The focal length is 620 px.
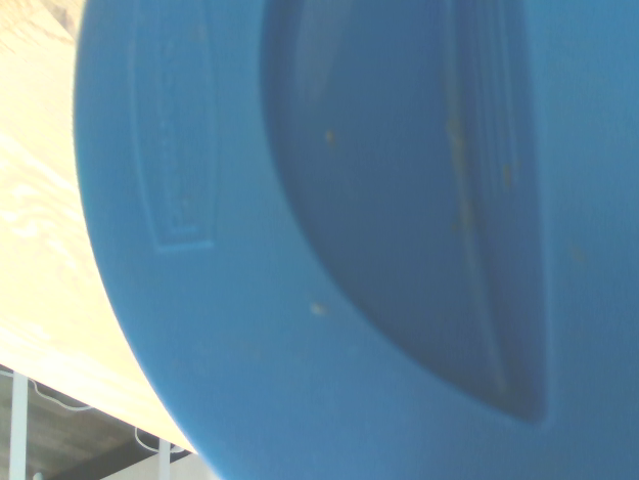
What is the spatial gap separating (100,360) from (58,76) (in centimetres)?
25.8

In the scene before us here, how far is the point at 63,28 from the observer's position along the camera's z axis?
291 mm

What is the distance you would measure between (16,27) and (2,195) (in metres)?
0.108

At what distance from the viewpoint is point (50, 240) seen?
0.387 meters

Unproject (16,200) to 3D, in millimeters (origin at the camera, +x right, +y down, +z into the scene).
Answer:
(-174, -23, 359)

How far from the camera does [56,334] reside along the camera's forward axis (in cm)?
45.6

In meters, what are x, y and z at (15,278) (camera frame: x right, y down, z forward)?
(-0.197, 0.025, 0.406)

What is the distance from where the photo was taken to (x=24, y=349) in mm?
460

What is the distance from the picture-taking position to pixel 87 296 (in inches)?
17.04

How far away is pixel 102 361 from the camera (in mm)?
493

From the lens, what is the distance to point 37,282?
41.3 cm

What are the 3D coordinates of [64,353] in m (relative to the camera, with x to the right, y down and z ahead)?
(-0.192, 0.086, 0.474)

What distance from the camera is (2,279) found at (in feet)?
1.326

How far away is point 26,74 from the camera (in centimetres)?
30.4
